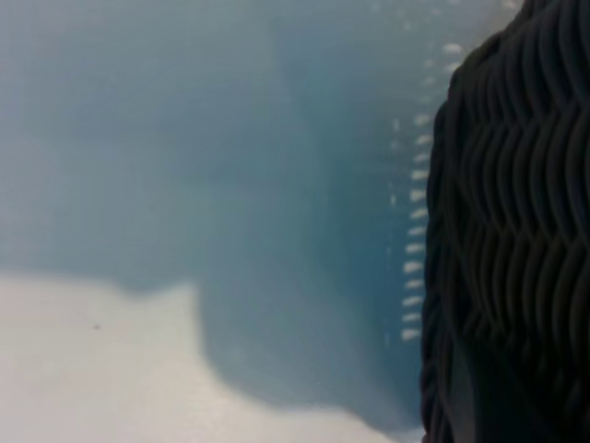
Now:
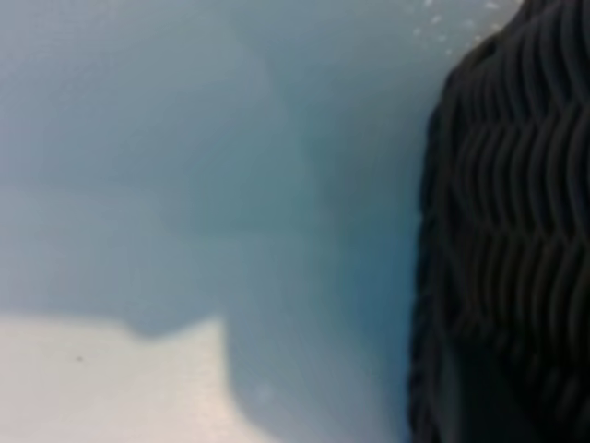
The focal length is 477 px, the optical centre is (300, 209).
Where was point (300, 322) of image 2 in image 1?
[291, 304]
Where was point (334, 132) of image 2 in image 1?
[324, 137]
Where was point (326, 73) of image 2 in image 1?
[319, 85]
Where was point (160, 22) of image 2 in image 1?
[176, 38]
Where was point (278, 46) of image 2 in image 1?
[278, 61]
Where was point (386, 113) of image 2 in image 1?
[371, 121]
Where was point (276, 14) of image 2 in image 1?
[276, 33]
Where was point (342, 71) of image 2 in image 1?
[333, 84]
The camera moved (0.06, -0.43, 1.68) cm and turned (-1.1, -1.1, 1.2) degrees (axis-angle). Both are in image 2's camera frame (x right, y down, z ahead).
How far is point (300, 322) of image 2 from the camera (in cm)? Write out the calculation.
Match in image 1: (291, 304)
Lens distortion: small
Corrected for the turn = (291, 304) rotated by (1.1, 1.1, -1.2) degrees = (302, 295)
Disparity in y = 295 - 322 = -27 px
Pixels from centre = 295 - 209 = 86 px
Depth = (focal length * move down - pixels from centre * move ahead) / disparity = (477 * (-0.43) - 86 * 1.68) / (-27) = (-205.11 - 144.48) / (-27) = -349.59 / (-27) = 12.9 cm
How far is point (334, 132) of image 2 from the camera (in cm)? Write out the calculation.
Match in image 1: (324, 137)
Lens distortion: small
Corrected for the turn = (324, 137) rotated by (1.1, 1.1, -1.2) degrees = (332, 127)
Disparity in y = 127 - 132 = -5 px, too small to triangulate
Depth by eye: about 12.6 cm
